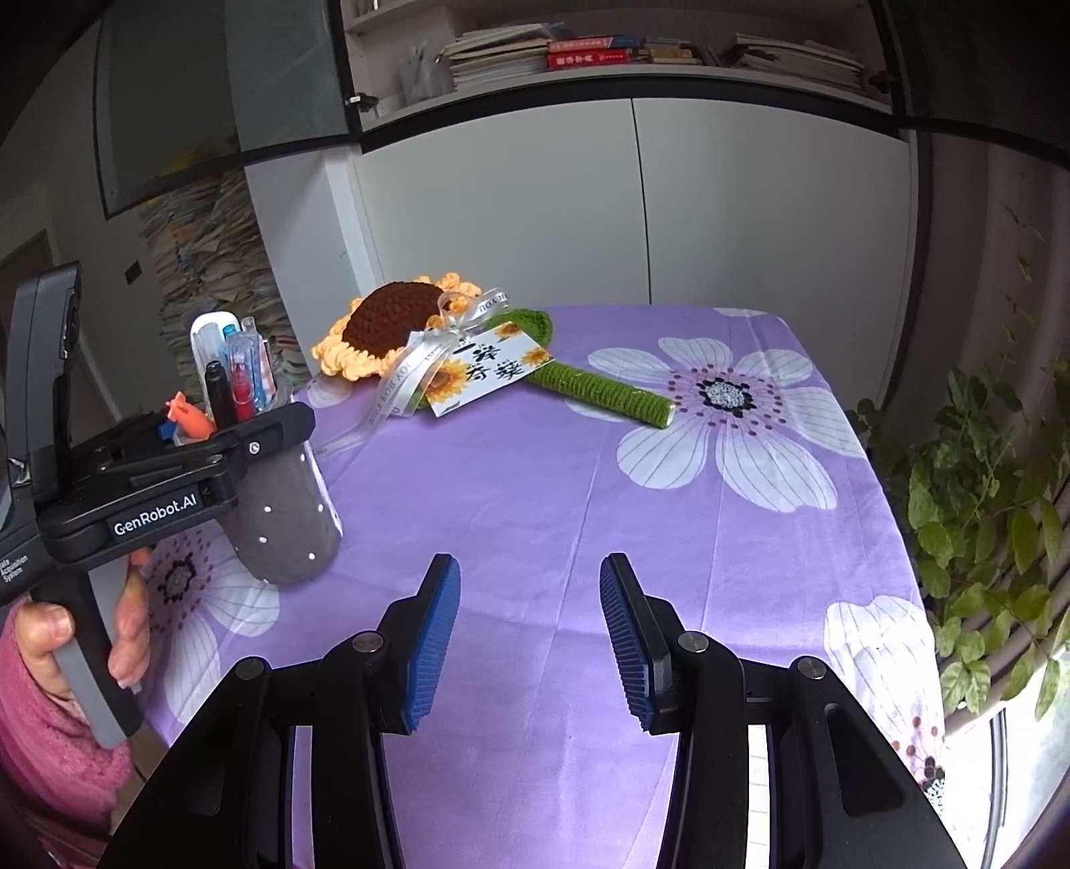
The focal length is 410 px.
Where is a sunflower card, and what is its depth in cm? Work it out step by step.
Location: (495, 357)
Endpoints: (426, 389), (534, 341)
Size in the image = √((534 - 426)² + (389 - 341)²) = 118 px
Physical size ≈ 10.5 cm
Depth = focal length · physical size / size in the image = 410 · 10.5 / 118 = 36.5 cm
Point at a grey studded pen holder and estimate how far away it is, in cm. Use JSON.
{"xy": [284, 529], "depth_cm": 18.8}
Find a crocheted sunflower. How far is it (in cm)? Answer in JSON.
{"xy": [362, 345], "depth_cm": 40.7}
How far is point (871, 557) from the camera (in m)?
0.173
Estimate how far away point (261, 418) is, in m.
0.144
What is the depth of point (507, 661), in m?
0.176
